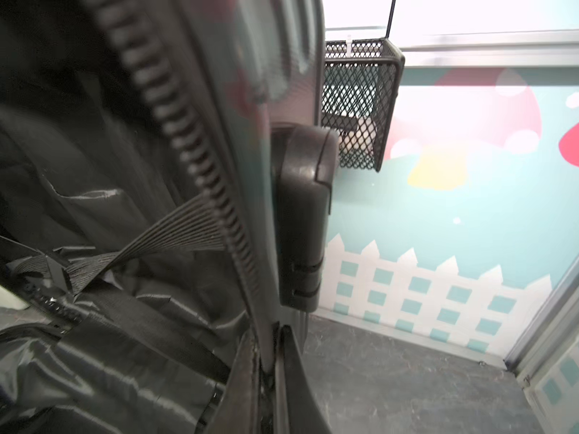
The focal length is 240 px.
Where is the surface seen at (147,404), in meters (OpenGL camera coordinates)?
(-0.161, -0.198, -0.265)

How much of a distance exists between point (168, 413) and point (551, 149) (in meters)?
0.536

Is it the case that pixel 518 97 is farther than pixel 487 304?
No

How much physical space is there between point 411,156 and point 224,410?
1.277 feet

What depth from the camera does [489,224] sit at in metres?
0.388

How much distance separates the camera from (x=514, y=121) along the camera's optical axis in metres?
0.327

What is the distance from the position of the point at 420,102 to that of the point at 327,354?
39.5cm

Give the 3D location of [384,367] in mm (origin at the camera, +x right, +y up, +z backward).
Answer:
(156, -234, -429)

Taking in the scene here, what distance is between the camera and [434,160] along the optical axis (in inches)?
14.48

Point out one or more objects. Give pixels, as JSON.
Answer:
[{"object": "black side handle", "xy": [303, 218]}]

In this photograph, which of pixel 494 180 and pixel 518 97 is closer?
pixel 518 97

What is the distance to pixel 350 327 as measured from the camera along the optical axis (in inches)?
19.18

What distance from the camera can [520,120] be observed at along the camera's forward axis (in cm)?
32.5

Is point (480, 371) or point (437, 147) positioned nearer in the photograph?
point (437, 147)

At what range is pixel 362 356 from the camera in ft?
1.447

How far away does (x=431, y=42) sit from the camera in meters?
0.292

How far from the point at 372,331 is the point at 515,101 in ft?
1.299

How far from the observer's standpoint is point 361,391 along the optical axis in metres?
0.393
